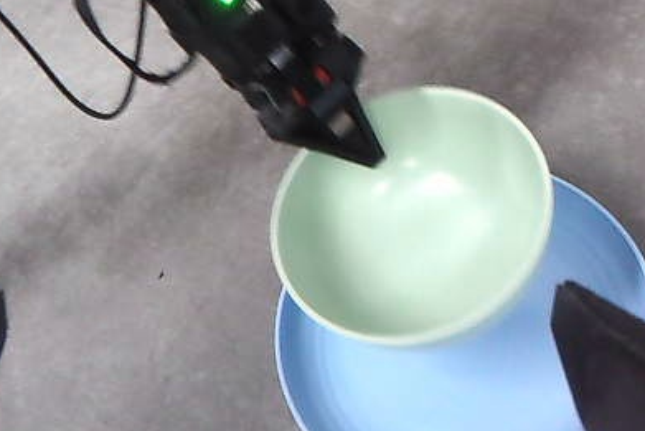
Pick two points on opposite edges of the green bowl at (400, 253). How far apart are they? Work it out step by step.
Real span ≈ 13.8 cm
Opposite edges: (299, 304), (532, 136)
Span in the image = √((532 - 299)² + (304 - 136)²) = 287 px
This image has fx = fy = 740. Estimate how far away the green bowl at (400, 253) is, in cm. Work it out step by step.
Distance = focal length × real span / span in the image = 740 × 13.8 / 287 = 35.6 cm
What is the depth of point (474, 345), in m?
0.401
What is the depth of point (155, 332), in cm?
47.7
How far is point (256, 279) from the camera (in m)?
0.476
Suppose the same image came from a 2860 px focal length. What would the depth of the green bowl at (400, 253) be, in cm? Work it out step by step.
Distance = focal length × real span / span in the image = 2860 × 13.8 / 287 = 137.5 cm
